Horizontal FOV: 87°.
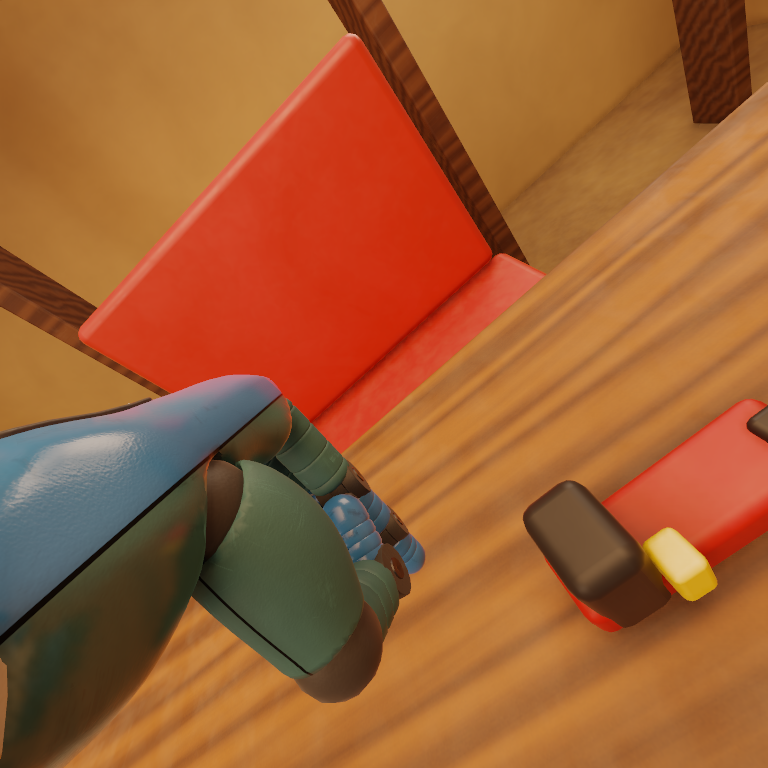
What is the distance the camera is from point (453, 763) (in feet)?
0.80

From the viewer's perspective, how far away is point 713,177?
36.4 cm

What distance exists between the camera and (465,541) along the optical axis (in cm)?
31.9

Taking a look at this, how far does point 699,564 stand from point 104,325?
97.2 centimetres

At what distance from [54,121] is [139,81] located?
32.3 centimetres

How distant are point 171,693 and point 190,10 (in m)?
1.87

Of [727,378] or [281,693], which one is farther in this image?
[281,693]

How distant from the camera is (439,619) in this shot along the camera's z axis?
29.8 centimetres

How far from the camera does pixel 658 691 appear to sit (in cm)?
20.7

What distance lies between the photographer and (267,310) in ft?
2.94

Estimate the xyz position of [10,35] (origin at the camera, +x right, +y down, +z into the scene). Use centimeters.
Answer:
(-116.8, -109.0, 124.9)

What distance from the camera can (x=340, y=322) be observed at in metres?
0.96

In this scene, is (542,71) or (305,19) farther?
(542,71)

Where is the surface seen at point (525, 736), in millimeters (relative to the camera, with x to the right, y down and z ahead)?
(81, 203, 230)

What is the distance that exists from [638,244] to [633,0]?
2.17 meters

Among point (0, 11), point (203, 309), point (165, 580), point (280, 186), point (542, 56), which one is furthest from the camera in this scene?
point (542, 56)

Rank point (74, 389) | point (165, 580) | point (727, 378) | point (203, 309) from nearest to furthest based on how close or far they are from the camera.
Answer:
point (165, 580), point (727, 378), point (203, 309), point (74, 389)

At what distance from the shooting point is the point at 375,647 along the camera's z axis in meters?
0.09

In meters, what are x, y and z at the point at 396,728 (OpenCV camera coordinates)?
(0.009, 0.237, 0.275)

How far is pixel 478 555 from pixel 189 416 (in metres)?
0.28

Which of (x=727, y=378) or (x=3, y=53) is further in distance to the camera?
(x=3, y=53)

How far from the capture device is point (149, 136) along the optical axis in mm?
1476

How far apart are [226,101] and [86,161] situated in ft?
1.82
